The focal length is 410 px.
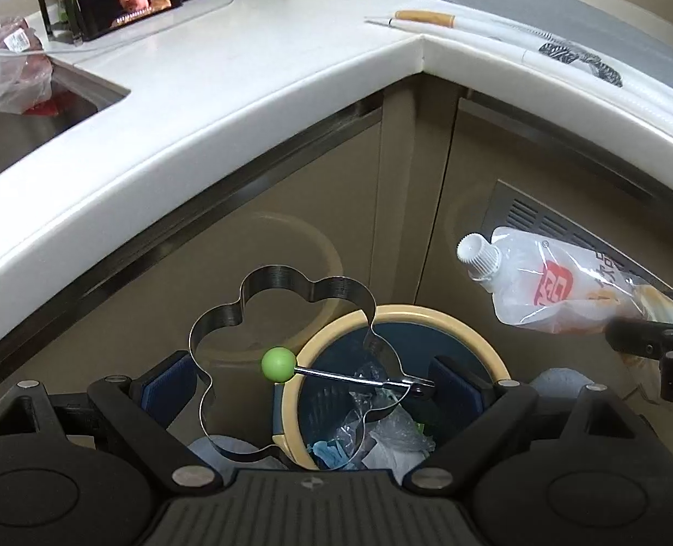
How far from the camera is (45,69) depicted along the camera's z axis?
39.8 centimetres

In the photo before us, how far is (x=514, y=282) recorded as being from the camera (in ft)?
0.606

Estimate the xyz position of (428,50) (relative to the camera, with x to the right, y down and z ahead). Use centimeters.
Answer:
(9.1, -21.2, 34.1)

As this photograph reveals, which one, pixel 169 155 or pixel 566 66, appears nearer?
pixel 169 155

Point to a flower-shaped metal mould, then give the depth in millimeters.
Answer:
[279,280], 169 millimeters

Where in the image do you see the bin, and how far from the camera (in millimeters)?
(483, 342), 510 millimeters

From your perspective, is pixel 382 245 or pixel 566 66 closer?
pixel 566 66

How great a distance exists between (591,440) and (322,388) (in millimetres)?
514

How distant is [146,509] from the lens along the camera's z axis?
1.93 inches

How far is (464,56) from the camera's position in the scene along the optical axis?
1.056ft

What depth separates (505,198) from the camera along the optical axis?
1.358 feet

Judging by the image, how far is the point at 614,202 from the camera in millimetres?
320

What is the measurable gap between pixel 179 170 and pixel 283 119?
8.5 cm

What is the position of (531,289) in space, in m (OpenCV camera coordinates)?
(0.095, 0.008, 0.183)

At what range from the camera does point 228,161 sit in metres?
0.246

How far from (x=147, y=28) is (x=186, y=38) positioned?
4.75 inches

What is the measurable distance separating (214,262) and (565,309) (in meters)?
0.243

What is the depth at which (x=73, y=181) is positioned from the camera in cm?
19.4

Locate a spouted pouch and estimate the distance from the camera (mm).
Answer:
(543, 287), 181 mm

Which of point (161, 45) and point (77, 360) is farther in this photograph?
point (161, 45)
